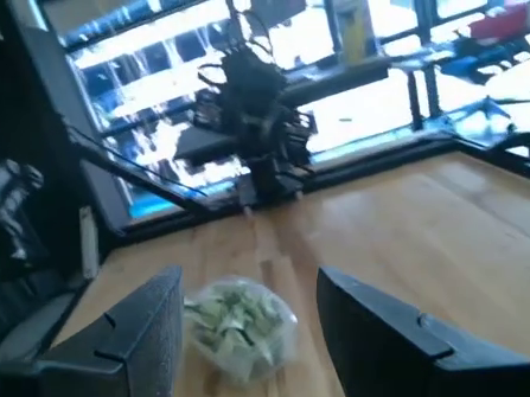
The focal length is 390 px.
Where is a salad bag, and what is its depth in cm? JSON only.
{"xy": [241, 320], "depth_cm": 38.0}
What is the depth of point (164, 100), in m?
2.518
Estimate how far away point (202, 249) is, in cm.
68.4
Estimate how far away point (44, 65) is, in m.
0.731
